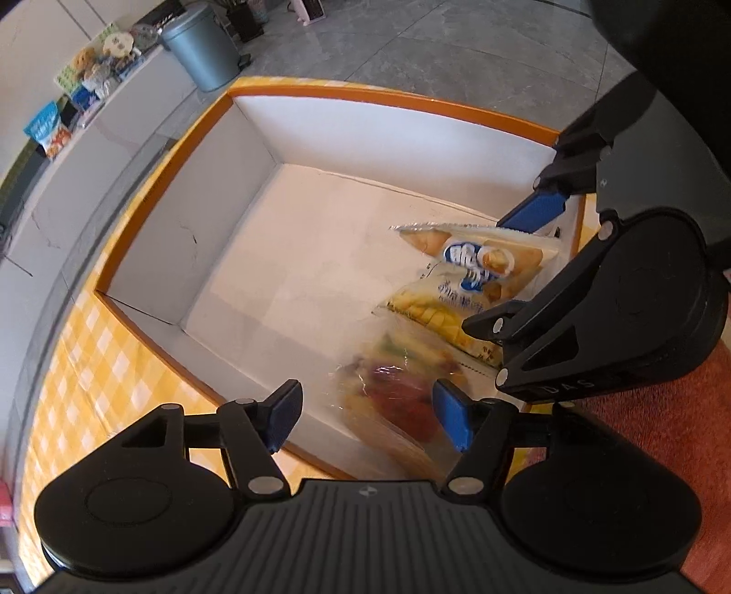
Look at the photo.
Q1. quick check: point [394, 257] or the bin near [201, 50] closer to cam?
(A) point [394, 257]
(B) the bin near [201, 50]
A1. (A) point [394, 257]

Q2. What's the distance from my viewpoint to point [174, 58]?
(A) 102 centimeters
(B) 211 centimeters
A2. (A) 102 centimeters

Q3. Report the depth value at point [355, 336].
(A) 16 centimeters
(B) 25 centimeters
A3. (B) 25 centimeters

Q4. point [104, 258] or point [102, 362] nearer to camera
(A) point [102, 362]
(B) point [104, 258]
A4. (A) point [102, 362]

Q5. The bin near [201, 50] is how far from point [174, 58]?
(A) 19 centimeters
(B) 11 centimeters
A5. (A) 19 centimeters

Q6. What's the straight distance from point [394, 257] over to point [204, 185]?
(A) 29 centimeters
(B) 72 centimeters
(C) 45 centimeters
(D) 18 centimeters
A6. (D) 18 centimeters

